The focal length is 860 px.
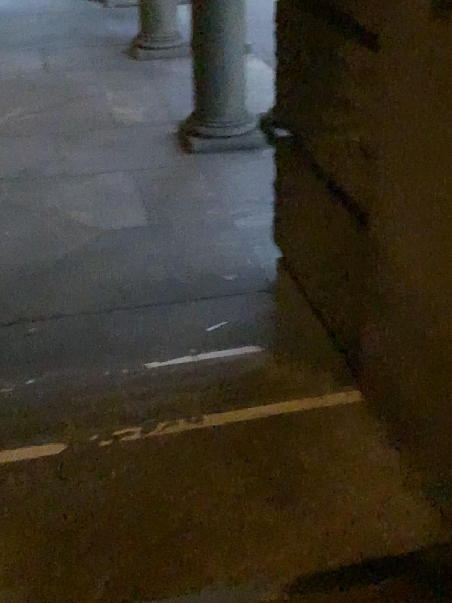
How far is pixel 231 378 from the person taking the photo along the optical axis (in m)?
3.08

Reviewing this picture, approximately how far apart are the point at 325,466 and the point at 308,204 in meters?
0.93

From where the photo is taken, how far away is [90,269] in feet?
16.0

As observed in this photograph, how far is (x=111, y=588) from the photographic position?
1.89 metres

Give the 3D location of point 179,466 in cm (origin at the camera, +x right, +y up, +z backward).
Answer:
(-12, -42, -222)

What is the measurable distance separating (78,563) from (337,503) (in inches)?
24.0

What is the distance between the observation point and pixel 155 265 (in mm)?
4926

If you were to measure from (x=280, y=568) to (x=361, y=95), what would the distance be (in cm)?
117

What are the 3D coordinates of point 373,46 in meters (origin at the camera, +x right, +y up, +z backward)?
(0.36, 0.62, -2.06)

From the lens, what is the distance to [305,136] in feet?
8.95

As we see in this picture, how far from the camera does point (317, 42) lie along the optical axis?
2.52m

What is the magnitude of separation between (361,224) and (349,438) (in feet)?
1.89

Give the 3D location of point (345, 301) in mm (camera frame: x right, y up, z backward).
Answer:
(360, 1, -2598)

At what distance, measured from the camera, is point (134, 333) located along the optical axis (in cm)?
422

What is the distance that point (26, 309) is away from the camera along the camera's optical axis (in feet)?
14.6

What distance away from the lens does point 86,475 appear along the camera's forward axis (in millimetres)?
2204
